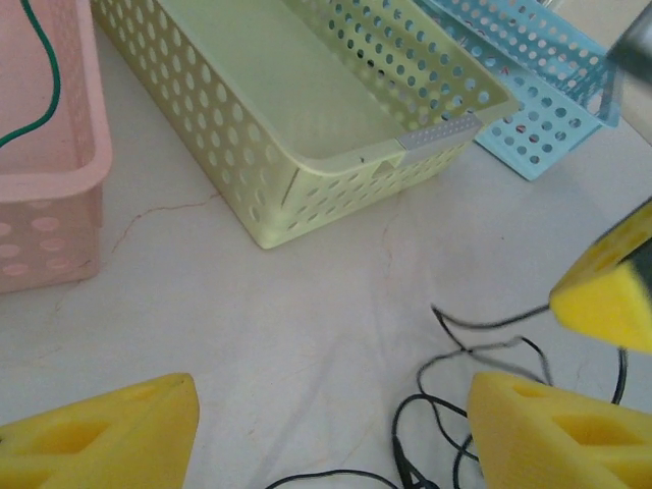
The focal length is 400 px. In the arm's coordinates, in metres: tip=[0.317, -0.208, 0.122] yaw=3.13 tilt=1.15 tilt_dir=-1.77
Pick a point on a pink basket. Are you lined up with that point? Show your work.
Pink basket: at (42, 219)
Spot straight below the gripper: (242, 467)
Error right in the picture: about -0.091 m
Error up in the picture: about 0.061 m
Picture right, in the arm's axes = (cos(yaw), sin(yaw)) = (cos(3.13), sin(3.13)) = (-1.000, 0.012)
Picture up, in the arm's axes = (-sin(yaw), cos(yaw)) = (-0.012, -1.000)
Move = error right * picture right + error up * picture up = -0.091 * (-1.000, 0.012) + 0.061 * (-0.012, -1.000) = (0.090, -0.062) m
New position = tip + move = (0.317, -0.208) + (0.090, -0.062) = (0.407, -0.270) m
Length of the move = sqrt(0.090^2 + (-0.062)^2) = 0.109 m
Lined up (within 0.02 m)? 0.109 >= 0.02, so no
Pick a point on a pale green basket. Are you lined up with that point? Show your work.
Pale green basket: at (316, 107)
Spot straight below the gripper: (242, 467)
Error right in the picture: about 0.025 m
Error up in the picture: about 0.261 m
Picture right, in the arm's axes = (cos(yaw), sin(yaw)) = (cos(3.13), sin(3.13)) = (-1.000, 0.012)
Picture up, in the arm's axes = (-sin(yaw), cos(yaw)) = (-0.012, -1.000)
Move = error right * picture right + error up * picture up = 0.025 * (-1.000, 0.012) + 0.261 * (-0.012, -1.000) = (-0.028, -0.261) m
New position = tip + move = (0.317, -0.208) + (-0.028, -0.261) = (0.289, -0.469) m
Length of the move = sqrt((-0.028)^2 + (-0.261)^2) = 0.262 m
Lined up (within 0.02 m)? 0.262 >= 0.02, so no
